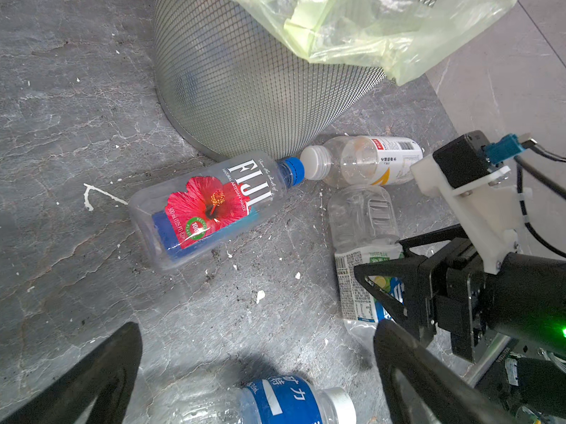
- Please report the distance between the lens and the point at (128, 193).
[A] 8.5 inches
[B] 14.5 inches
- A
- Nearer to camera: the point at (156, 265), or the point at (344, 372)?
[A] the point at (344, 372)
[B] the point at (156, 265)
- B
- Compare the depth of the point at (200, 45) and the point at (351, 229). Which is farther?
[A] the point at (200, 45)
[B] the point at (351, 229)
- B
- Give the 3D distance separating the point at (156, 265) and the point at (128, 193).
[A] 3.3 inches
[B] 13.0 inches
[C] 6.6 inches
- A
